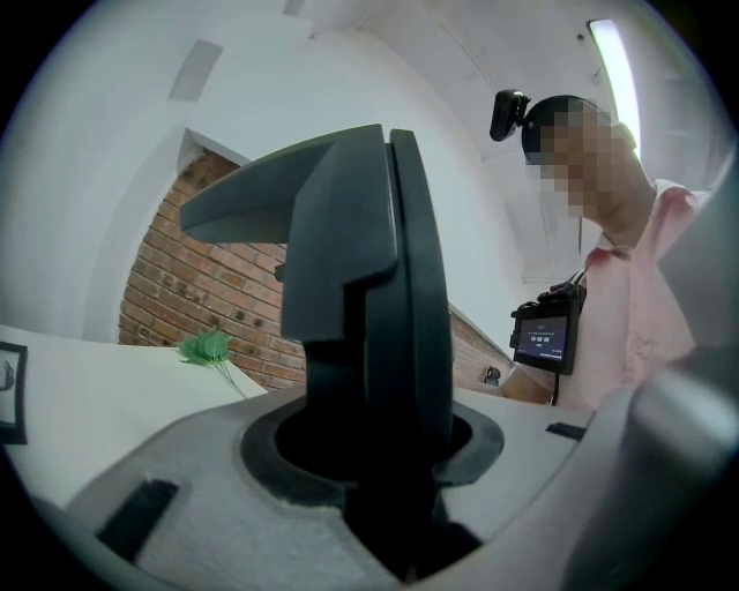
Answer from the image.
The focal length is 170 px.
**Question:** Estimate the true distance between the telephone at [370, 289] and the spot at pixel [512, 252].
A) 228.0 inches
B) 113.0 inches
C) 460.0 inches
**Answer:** B) 113.0 inches

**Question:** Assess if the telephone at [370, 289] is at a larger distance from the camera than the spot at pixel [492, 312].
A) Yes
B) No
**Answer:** B) No

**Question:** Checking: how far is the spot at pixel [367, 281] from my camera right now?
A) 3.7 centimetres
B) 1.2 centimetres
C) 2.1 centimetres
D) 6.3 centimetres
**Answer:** D) 6.3 centimetres

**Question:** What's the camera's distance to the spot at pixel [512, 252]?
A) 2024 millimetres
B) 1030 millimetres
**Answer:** A) 2024 millimetres

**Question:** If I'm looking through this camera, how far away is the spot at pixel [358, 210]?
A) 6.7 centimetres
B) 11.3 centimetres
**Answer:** A) 6.7 centimetres

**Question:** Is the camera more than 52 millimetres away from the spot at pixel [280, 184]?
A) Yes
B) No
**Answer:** A) Yes

